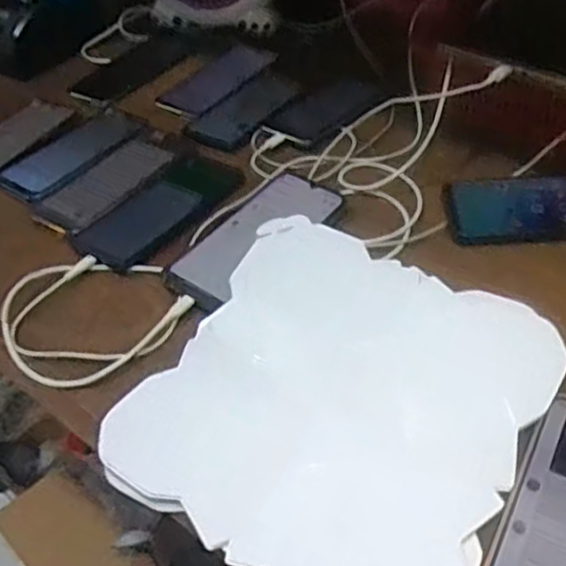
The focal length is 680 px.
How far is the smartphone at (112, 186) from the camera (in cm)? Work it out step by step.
Edges: (46, 225), (161, 148)
Real size parallel to the image plane ≈ 14.4 cm
Apparent size = √((161 − 46)² + (225 − 148)²) = 138 px
Distance = focal length × real size ÷ apparent size = 680 × 14.4 ÷ 138 = 71.0 cm
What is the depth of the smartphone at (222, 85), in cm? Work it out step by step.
Edges: (172, 112), (265, 50)
Real size parallel to the image plane ≈ 14.0 cm
Apparent size = √((265 − 172)² + (112 − 50)²) = 112 px
Distance = focal length × real size ÷ apparent size = 680 × 14.0 ÷ 112 = 85.0 cm
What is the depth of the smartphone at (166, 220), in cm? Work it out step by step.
Edges: (96, 259), (223, 163)
Real size parallel to the image plane ≈ 15.7 cm
Apparent size = √((223 − 96)² + (259 − 163)²) = 159 px
Distance = focal length × real size ÷ apparent size = 680 × 15.7 ÷ 159 = 67.1 cm
